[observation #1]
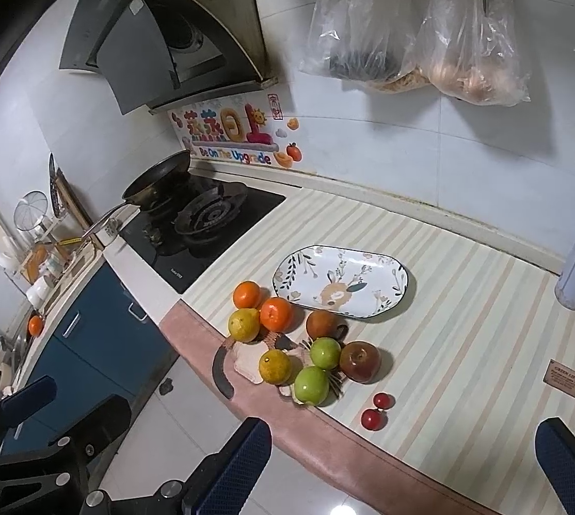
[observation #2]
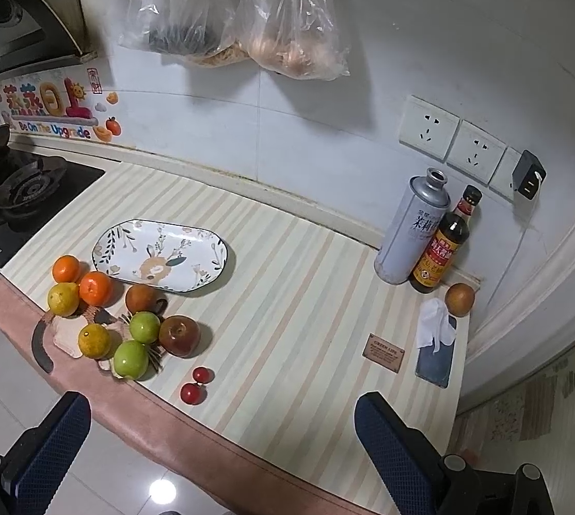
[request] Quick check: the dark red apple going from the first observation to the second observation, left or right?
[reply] Left
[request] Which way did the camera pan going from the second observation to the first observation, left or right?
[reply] Left
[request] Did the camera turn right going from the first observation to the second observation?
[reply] Yes
